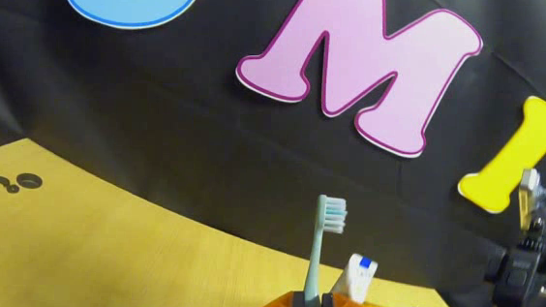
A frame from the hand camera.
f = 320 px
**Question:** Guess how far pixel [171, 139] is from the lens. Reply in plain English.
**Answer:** The estimated depth of pixel [171, 139] from the camera is 54.7 centimetres.

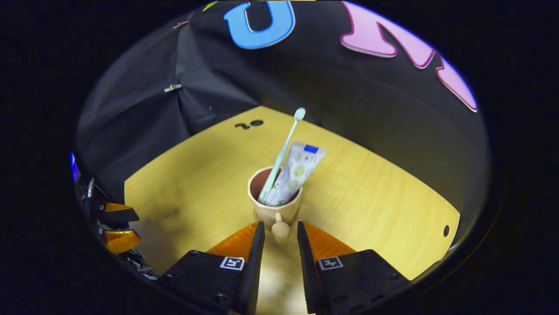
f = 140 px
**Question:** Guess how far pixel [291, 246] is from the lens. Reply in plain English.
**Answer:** The estimated depth of pixel [291, 246] from the camera is 22.9 centimetres.

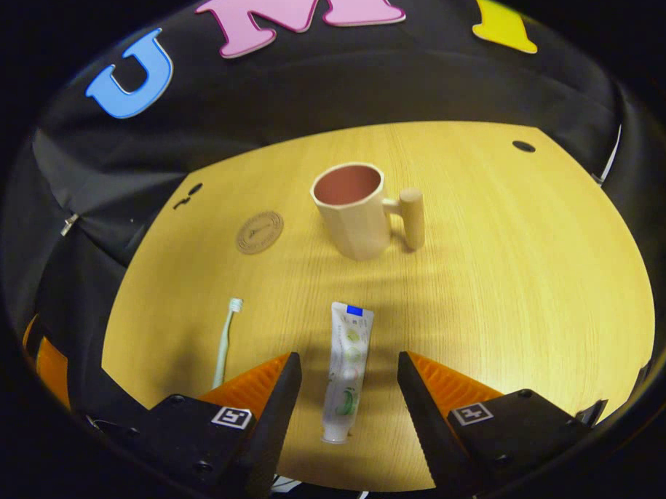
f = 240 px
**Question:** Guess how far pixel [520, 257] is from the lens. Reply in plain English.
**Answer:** The estimated depth of pixel [520, 257] from the camera is 22.4 centimetres.

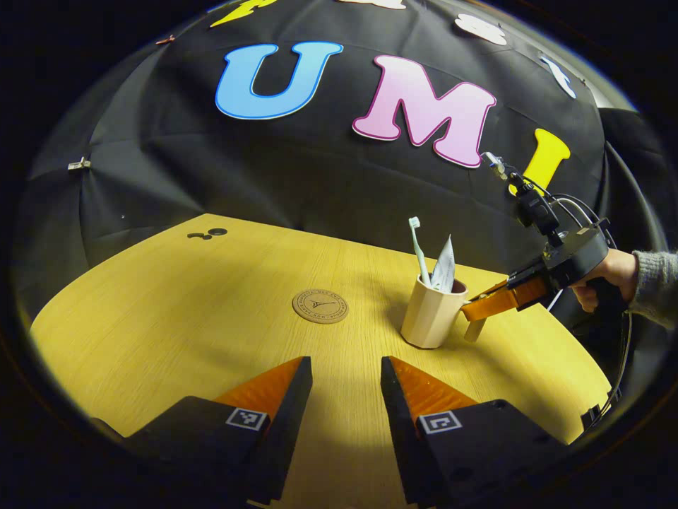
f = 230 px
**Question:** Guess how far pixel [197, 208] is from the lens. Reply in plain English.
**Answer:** The estimated depth of pixel [197, 208] from the camera is 64.7 centimetres.

